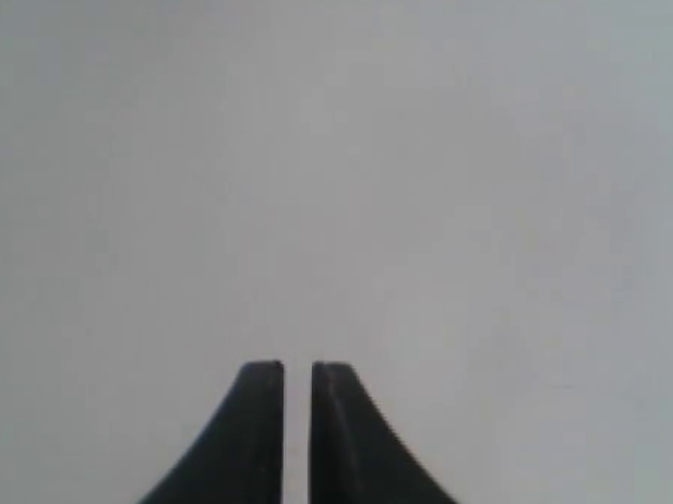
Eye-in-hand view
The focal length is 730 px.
nearer to lens (the surface at 434,139 / the surface at 420,488): surface at 420,488
more distant of the surface at 20,458 / the surface at 563,35: surface at 20,458
the surface at 434,139 distance from the surface at 126,130 (meters): 0.306
